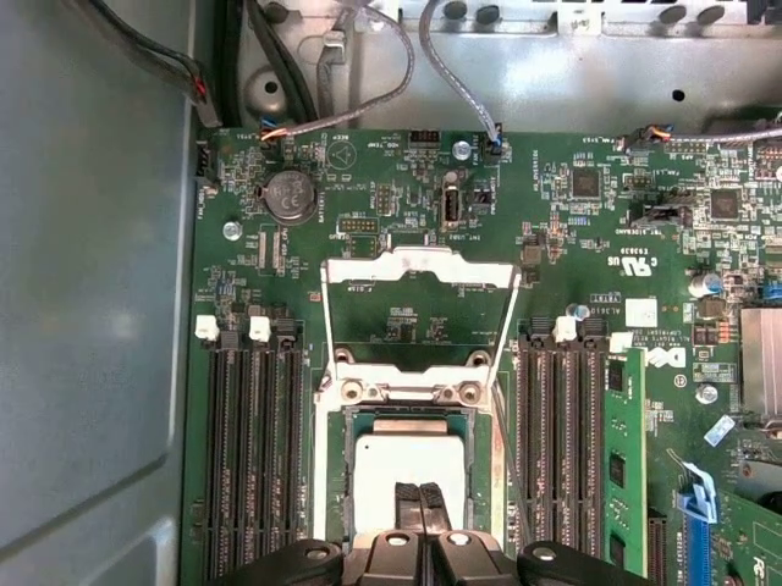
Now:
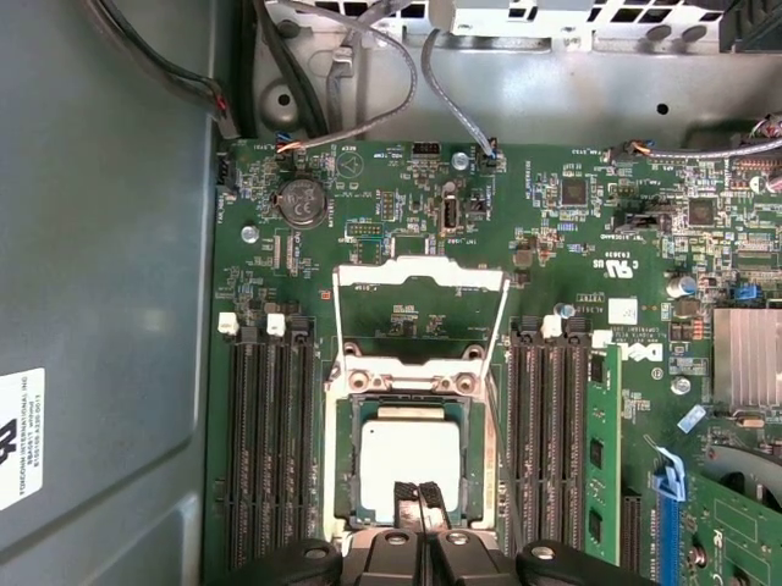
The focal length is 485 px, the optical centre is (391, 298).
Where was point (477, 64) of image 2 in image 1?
[478, 48]
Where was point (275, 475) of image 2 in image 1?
[259, 497]
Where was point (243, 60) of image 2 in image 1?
[227, 45]
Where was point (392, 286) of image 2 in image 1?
[389, 284]
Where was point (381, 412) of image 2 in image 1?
[377, 425]
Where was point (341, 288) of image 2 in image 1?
[331, 286]
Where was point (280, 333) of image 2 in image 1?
[264, 339]
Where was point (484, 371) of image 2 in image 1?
[491, 379]
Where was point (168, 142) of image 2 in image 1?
[138, 125]
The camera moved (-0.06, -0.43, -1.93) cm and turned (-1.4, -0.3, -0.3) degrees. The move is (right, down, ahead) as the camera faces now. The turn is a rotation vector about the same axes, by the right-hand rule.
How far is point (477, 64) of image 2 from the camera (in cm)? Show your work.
Match in image 1: (478, 48)
Lens distortion: small
Corrected for the turn = (478, 48) rotated by (1.4, 0.3, 0.3) degrees = (483, 33)
Disparity in y = 33 - 64 = -31 px
Pixels from centre = 33 - 298 = -265 px
Depth = (focal length * move down - pixels from centre * move ahead) / disparity = (485 * (-0.43) - (-265) * (-1.93)) / (-31) = (-208.55 - 511.45) / (-31) = -720 / (-31) = 23.2 cm
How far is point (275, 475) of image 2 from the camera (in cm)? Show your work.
Match in image 1: (259, 497)
Lens distortion: small
Corrected for the turn = (259, 497) rotated by (1.4, 0.3, 0.3) degrees = (262, 482)
Disparity in x = 262 - 275 = -13 px
Pixels from centre = 262 - 391 = -129 px
Depth = (focal length * move right - pixels from centre * move ahead) / disparity = (485 * (-0.06) - (-129) * (-1.93)) / (-13) = (-29.1 - 248.97) / (-13) = -278.07 / (-13) = 21.4 cm
